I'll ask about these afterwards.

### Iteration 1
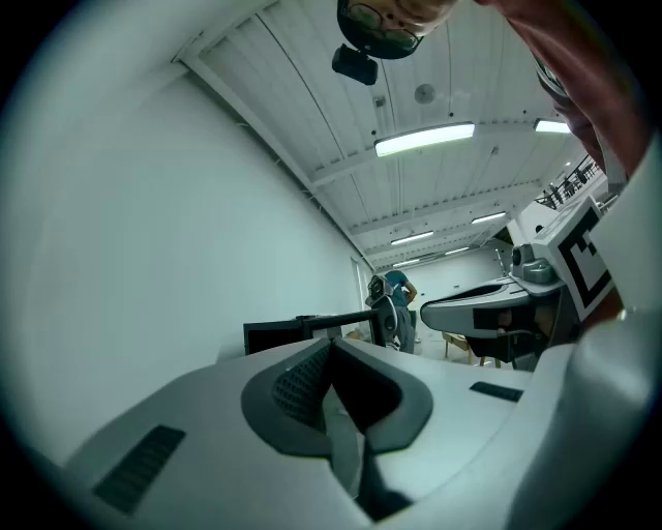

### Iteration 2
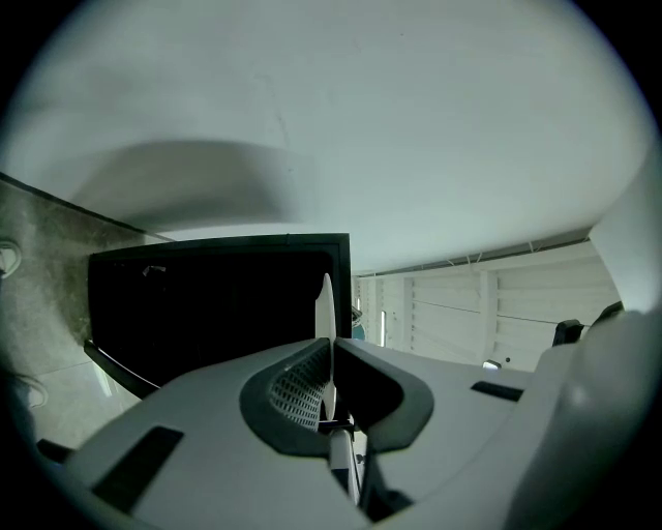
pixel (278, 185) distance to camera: 0.37 meters
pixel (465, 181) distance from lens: 0.32 meters
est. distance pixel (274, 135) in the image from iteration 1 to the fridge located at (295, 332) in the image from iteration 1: 1.90 meters
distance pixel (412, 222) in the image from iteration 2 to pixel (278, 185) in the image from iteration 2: 0.59 meters
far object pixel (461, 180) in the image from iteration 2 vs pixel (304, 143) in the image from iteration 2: pixel (461, 180) in the image from iteration 2
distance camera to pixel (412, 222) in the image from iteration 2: 0.67 meters
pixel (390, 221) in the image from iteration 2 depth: 0.66 meters
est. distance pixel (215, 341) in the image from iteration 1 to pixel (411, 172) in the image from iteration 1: 3.22 meters
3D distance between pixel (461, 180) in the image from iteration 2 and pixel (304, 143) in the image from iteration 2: 0.41 meters
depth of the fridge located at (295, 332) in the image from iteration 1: 0.60 meters
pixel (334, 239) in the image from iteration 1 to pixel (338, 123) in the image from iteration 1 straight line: 2.16 meters
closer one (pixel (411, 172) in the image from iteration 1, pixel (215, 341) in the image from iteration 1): pixel (215, 341) in the image from iteration 1
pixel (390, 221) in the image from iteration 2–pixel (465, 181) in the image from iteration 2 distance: 0.36 meters
